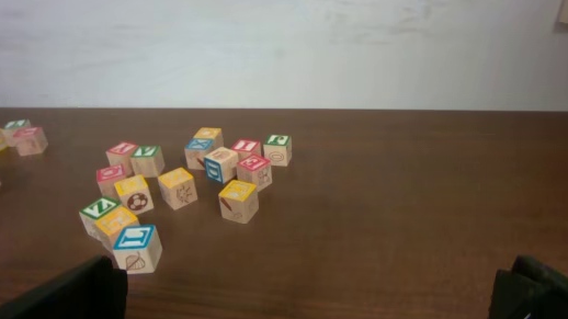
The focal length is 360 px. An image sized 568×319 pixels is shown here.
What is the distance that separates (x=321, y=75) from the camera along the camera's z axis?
595 millimetres

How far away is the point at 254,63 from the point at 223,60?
0.181 ft

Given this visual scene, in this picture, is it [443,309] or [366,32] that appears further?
[366,32]

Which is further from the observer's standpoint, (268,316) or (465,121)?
(465,121)

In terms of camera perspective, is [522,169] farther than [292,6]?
No

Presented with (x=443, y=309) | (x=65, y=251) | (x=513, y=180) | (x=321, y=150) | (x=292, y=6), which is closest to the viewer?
(x=443, y=309)

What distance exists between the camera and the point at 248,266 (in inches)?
12.73

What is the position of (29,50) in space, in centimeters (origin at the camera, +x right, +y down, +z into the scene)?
(-45.6, -19.5, 63.5)

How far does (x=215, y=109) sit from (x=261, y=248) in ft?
1.195

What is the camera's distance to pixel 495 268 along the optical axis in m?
0.308

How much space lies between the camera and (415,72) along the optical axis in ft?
1.885

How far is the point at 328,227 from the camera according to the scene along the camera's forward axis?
1.188 feet

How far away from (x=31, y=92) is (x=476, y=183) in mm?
775

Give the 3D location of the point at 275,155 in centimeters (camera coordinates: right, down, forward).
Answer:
(-1.0, -0.6, 45.8)

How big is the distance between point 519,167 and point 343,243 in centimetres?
27.0

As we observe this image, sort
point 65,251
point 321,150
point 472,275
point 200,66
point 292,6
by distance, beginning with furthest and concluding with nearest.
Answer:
1. point 200,66
2. point 292,6
3. point 321,150
4. point 65,251
5. point 472,275

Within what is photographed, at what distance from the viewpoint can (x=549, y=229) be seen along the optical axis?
1.129 feet

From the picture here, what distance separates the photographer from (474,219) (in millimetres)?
361

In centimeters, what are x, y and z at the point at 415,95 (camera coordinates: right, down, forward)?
(22.3, -10.8, 59.5)

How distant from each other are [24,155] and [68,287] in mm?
566

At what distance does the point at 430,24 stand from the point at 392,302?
1.407ft

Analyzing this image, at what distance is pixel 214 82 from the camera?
2.053ft

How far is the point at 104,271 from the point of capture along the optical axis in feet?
0.279
